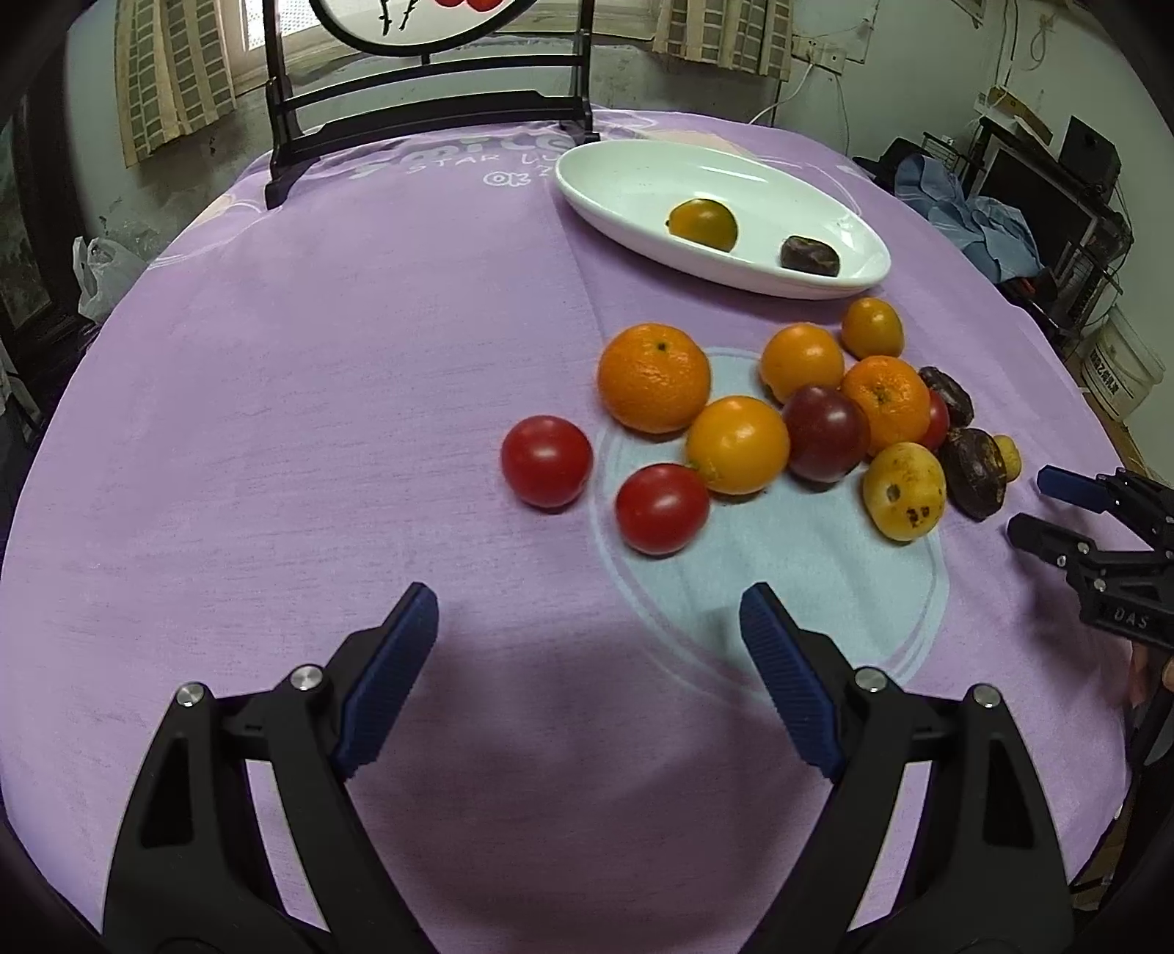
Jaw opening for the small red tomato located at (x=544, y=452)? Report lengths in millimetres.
Something like 30 millimetres.

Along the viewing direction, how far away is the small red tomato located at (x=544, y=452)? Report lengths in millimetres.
About 140 millimetres from the camera.

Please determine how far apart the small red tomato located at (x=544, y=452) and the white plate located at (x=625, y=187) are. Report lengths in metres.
About 0.284 metres.

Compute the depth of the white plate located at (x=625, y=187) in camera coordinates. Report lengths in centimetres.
The depth is 31.3 centimetres.

